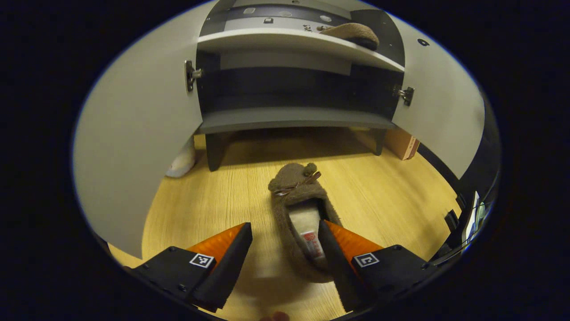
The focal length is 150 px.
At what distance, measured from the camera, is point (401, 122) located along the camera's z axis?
0.882ft

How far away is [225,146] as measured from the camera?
0.395 meters

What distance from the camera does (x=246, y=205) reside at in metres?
0.254

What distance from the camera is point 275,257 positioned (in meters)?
0.178

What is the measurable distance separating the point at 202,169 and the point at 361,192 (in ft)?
1.274

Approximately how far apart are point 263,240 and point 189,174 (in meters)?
0.257

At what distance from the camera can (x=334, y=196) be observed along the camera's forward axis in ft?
0.904

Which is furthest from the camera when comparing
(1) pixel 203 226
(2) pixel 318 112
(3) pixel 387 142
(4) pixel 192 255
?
(3) pixel 387 142

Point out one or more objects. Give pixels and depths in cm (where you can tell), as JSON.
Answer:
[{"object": "cardboard box", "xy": [403, 142], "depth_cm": 35.8}, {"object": "shoe cabinet", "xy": [289, 118], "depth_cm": 26.3}, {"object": "brown fuzzy slipper", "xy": [296, 196]}]

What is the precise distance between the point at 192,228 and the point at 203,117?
0.262 meters

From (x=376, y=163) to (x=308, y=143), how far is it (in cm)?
22.2

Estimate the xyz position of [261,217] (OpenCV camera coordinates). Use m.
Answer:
(-0.040, 0.111, 0.236)

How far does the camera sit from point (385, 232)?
0.653ft

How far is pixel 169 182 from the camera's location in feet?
0.908

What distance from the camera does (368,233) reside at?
203 millimetres

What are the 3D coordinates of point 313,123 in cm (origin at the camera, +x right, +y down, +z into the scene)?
(5.7, -8.8, 26.4)

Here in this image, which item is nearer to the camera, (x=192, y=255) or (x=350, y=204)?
(x=192, y=255)

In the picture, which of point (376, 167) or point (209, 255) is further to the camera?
point (376, 167)
